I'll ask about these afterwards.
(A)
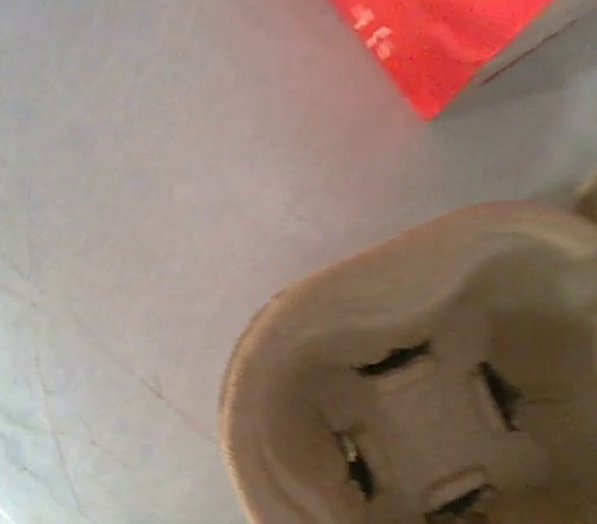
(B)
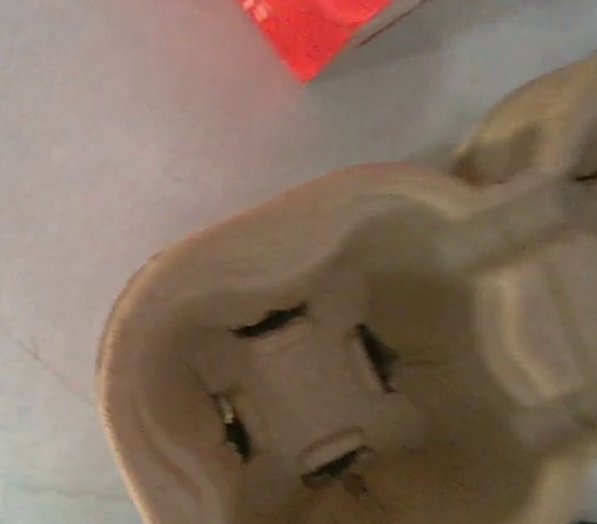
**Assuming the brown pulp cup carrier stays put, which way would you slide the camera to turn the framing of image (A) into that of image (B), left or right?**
right

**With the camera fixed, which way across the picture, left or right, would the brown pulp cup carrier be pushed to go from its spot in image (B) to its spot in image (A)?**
right

